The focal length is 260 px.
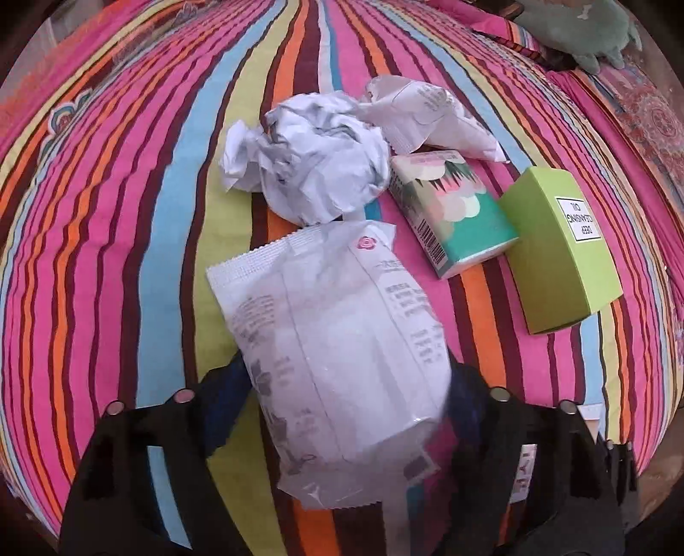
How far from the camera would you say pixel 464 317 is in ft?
0.404

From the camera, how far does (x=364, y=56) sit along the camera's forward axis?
0.222m

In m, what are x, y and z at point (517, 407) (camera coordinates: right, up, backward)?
(0.056, -0.041, -0.063)

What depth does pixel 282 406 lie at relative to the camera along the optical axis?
0.078 meters

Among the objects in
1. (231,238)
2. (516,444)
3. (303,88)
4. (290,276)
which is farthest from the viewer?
(303,88)

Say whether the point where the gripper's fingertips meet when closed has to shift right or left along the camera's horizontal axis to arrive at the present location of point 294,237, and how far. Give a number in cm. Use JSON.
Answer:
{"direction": "left", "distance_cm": 2.2}

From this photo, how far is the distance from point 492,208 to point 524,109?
271 millimetres

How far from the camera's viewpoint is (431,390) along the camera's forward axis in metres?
0.076

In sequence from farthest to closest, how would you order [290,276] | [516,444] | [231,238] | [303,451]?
[231,238] > [290,276] > [303,451] > [516,444]

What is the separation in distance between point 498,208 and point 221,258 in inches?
5.95

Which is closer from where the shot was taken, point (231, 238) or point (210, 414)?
point (210, 414)

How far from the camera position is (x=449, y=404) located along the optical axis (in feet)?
0.257

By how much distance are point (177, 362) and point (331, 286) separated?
8.4cm

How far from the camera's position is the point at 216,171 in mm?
144

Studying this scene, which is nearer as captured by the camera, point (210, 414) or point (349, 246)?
point (210, 414)

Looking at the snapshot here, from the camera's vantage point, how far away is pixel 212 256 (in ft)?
0.405

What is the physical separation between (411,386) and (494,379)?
0.231 feet

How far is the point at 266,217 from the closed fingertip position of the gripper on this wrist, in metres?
0.079

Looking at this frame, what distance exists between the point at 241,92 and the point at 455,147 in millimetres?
185

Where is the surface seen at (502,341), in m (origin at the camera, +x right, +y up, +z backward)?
(0.086, -0.034, -0.120)

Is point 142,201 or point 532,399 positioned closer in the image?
point 532,399

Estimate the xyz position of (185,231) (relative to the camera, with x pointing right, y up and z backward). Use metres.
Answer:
(-0.088, 0.026, -0.127)

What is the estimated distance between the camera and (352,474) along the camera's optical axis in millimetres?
68

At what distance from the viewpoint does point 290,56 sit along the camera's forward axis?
0.209m

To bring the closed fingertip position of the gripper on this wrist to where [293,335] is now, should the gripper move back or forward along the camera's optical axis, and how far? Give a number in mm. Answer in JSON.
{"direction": "back", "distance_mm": 45}

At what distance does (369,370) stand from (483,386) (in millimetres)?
41

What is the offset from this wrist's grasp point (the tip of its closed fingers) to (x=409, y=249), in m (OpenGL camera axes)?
(0.035, 0.049, -0.003)
